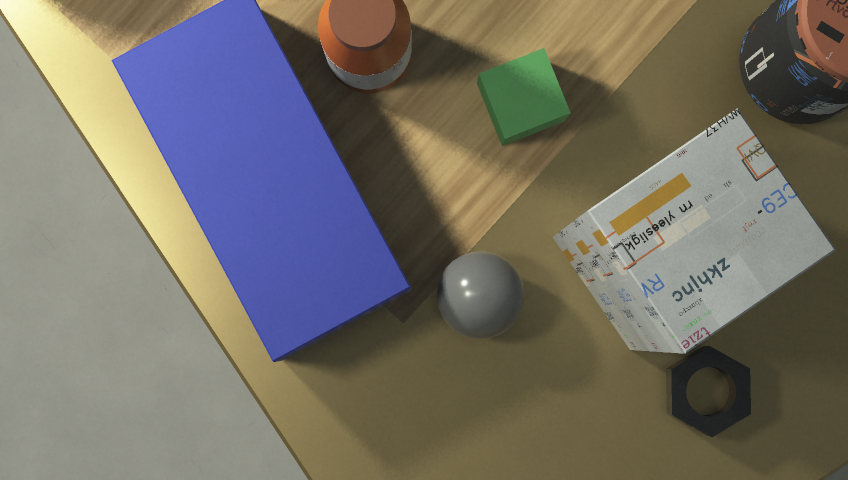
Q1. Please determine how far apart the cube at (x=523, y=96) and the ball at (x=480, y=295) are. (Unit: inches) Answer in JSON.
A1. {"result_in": 3.9}

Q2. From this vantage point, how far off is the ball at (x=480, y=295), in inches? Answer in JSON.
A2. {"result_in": 34.2}

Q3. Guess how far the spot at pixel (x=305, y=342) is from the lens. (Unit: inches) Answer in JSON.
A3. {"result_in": 33.6}

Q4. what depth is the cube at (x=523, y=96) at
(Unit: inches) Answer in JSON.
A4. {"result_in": 34.8}

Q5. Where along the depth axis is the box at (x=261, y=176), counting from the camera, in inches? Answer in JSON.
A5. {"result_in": 33.7}

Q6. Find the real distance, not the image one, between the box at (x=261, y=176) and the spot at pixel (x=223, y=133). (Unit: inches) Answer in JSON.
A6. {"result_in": 1.1}

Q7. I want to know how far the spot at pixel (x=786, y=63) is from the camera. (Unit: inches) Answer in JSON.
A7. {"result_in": 32.1}

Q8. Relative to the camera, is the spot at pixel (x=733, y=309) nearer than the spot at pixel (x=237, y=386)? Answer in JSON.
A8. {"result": true}

